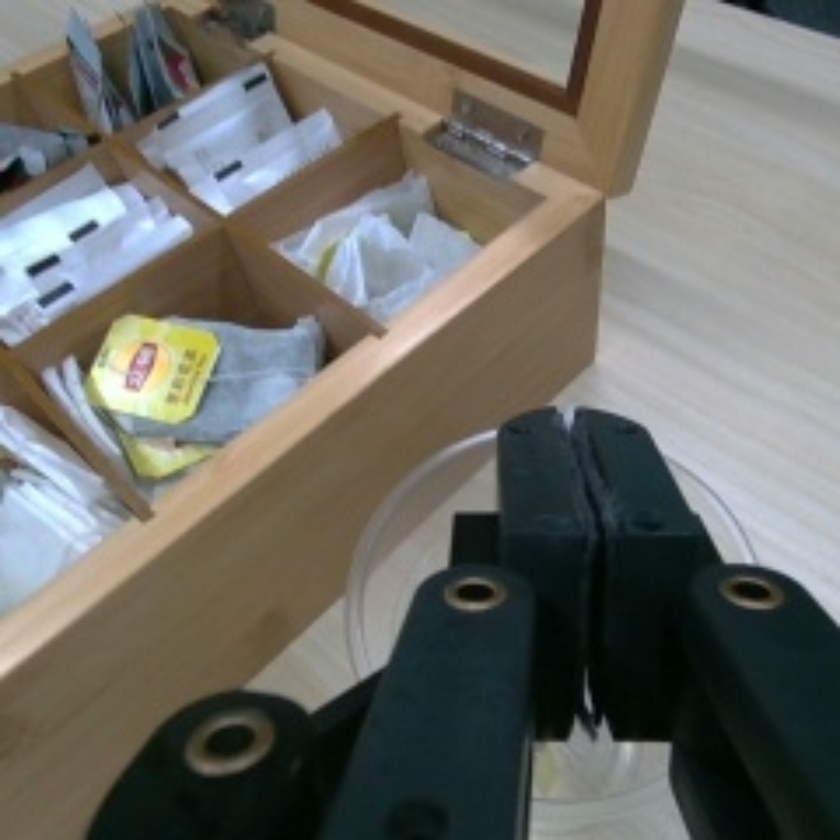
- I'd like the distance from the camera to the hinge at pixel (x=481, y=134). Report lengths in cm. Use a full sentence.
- The hinge at pixel (x=481, y=134) is at a depth of 24.4 centimetres.
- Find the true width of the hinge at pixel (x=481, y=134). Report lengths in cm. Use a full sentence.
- The hinge at pixel (x=481, y=134) is roughly 1.8 centimetres across.
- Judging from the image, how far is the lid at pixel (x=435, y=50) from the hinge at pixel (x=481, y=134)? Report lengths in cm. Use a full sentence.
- In the real scene, the lid at pixel (x=435, y=50) and the hinge at pixel (x=481, y=134) are separated by 3.3 centimetres, point to point.
